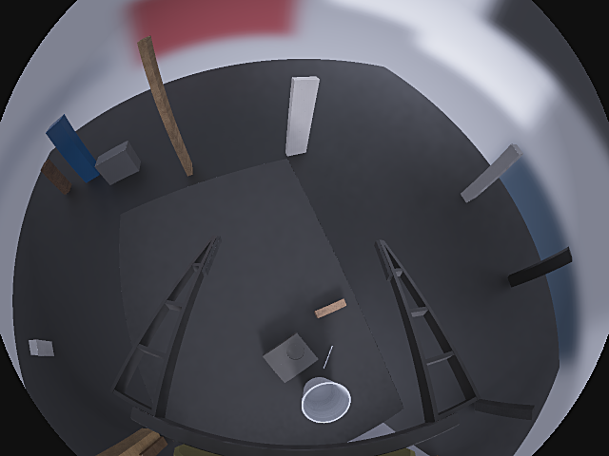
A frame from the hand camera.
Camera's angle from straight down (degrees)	27
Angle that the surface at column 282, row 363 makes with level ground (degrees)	0
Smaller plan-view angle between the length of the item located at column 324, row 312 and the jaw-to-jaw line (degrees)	23
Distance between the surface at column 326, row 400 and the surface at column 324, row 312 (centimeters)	20
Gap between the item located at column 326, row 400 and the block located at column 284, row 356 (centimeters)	3
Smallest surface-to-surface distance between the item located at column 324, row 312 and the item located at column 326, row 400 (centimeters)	13
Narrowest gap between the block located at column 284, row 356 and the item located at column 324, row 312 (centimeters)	5
